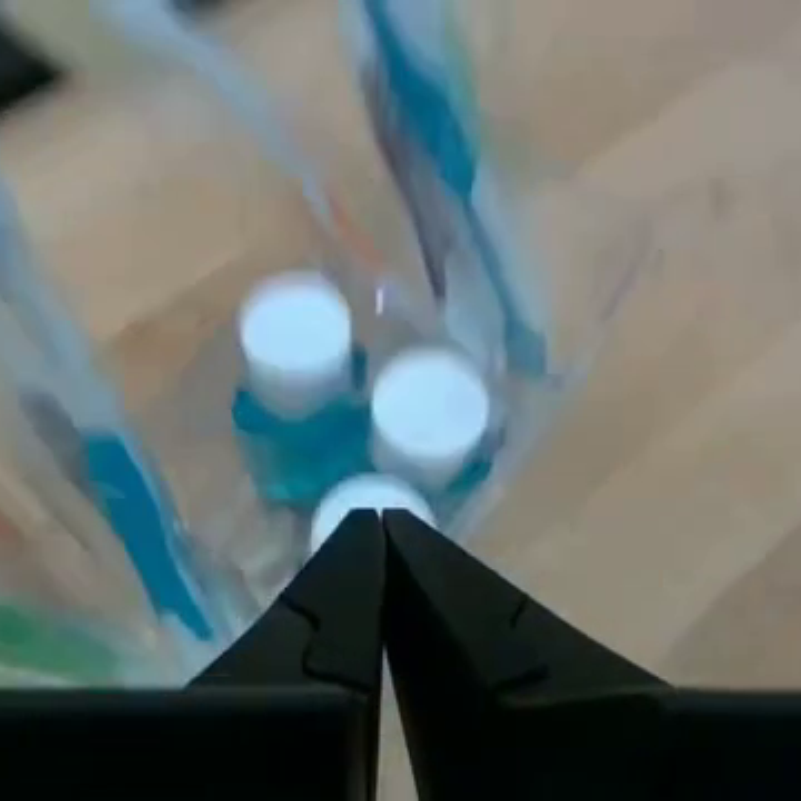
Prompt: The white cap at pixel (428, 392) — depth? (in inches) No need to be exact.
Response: 5 in

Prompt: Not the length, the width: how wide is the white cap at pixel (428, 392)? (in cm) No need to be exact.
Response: 2 cm

